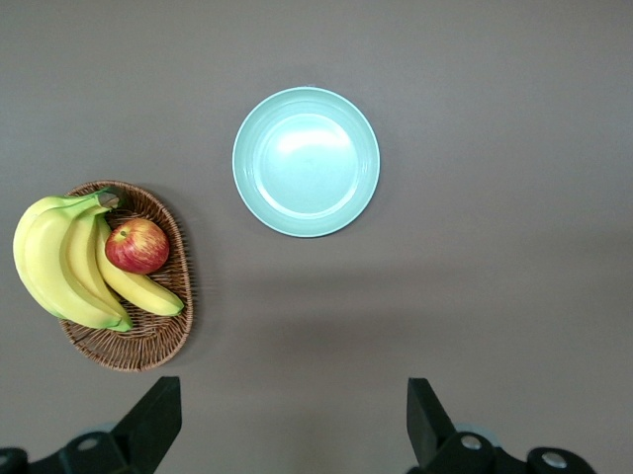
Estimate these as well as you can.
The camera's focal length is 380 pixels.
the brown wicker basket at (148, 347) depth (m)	0.577
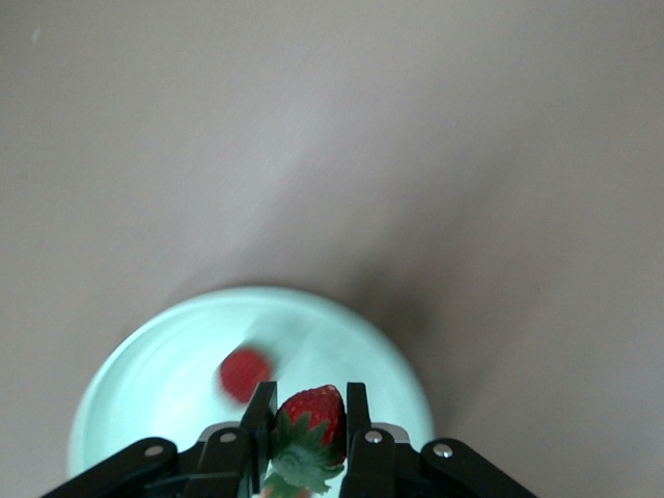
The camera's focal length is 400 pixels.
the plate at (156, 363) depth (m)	0.232
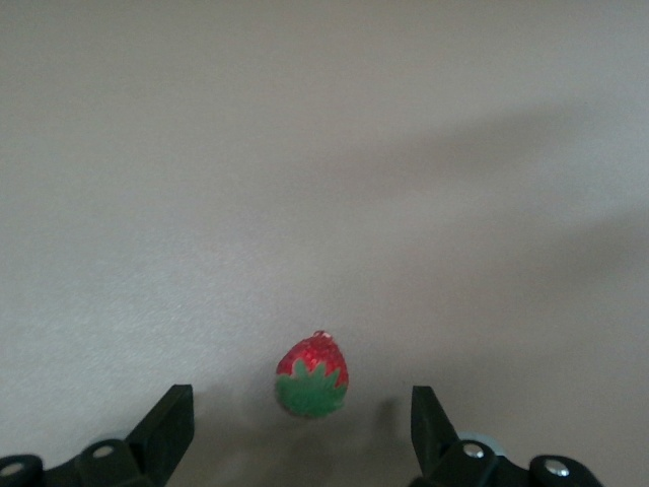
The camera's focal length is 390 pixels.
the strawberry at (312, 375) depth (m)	0.161
